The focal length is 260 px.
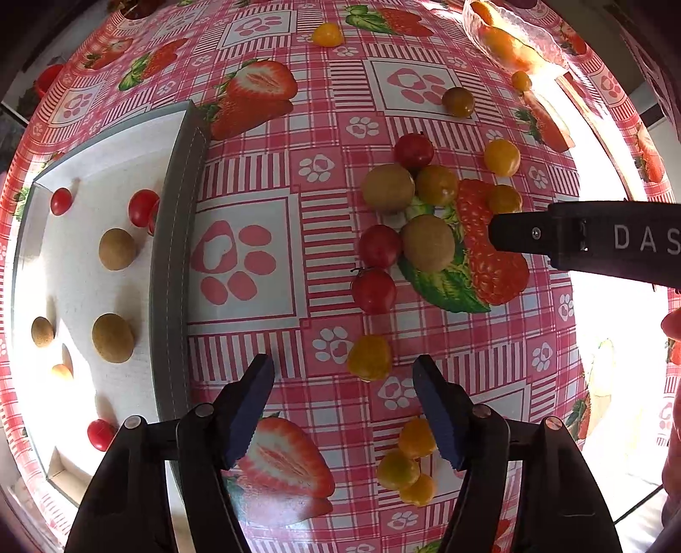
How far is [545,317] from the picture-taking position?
5.00 inches

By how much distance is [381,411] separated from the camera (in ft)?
0.39

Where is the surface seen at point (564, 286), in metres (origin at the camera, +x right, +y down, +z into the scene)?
(0.148, -0.003, 0.130)

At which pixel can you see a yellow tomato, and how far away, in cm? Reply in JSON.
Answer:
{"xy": [369, 356], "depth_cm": 10.8}

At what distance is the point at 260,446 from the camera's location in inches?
4.54

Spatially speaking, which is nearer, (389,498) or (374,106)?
(389,498)

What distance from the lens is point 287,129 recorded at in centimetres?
13.2

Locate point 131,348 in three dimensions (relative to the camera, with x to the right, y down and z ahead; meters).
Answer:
(-0.114, 0.031, 0.105)

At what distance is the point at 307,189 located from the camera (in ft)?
0.42

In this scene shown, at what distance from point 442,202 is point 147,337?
172mm

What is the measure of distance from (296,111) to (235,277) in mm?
107

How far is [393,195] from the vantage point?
0.11 metres

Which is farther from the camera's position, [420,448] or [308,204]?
[308,204]

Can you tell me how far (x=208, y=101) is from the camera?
13.3 cm

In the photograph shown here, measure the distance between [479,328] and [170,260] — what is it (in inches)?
6.16

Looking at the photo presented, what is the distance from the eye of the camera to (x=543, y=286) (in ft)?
0.42

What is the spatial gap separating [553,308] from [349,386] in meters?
0.14
